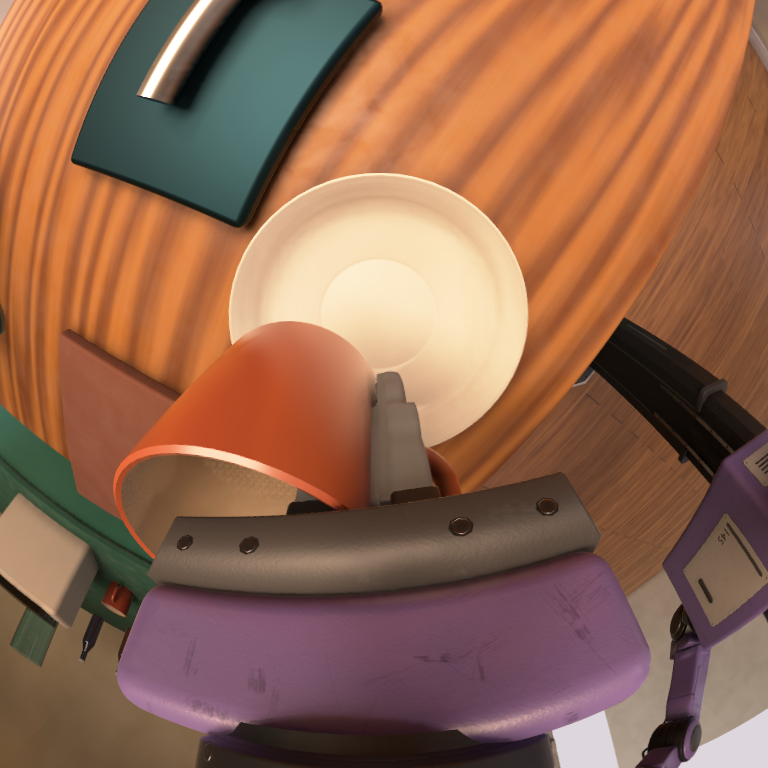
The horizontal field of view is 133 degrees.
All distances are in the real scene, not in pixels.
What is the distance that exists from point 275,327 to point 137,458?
0.08m

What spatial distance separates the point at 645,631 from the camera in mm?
2692

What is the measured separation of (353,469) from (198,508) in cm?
8.7

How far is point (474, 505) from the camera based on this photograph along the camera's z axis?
0.200 ft

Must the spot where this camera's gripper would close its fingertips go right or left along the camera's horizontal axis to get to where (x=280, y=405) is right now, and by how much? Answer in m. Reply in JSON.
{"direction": "left", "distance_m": 0.022}

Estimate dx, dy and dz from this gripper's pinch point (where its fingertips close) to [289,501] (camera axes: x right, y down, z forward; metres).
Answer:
(-0.042, 0.052, 0.003)

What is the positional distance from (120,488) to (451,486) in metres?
0.12

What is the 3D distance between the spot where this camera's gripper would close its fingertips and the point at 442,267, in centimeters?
16.3

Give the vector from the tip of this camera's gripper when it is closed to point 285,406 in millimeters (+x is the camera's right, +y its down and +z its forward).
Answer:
(-20, -2, -68)

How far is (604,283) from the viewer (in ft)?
0.92

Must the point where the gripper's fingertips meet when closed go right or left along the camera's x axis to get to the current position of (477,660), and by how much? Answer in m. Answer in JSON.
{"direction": "right", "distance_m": 0.019}

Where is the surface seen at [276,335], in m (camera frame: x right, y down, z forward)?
(-0.043, -0.019, 0.125)

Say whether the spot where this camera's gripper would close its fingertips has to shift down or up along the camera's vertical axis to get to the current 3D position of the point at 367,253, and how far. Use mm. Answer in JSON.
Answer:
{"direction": "up", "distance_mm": 117}

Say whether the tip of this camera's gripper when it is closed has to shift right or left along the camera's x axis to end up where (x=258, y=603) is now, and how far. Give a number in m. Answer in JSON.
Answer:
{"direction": "left", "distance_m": 0.017}

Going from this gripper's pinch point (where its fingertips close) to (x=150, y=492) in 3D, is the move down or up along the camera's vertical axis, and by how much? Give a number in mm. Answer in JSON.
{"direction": "down", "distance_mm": 31}

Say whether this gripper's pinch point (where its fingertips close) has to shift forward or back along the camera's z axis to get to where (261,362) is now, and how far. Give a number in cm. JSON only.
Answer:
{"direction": "back", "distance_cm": 5.1}

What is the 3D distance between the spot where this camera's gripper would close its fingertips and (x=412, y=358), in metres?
0.17

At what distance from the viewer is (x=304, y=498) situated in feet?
0.27

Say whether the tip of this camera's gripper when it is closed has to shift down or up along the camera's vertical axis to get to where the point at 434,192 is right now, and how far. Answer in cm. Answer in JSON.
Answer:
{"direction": "up", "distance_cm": 14.1}

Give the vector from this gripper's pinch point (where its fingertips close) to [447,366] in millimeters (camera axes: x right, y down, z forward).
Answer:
(65, -25, 154)
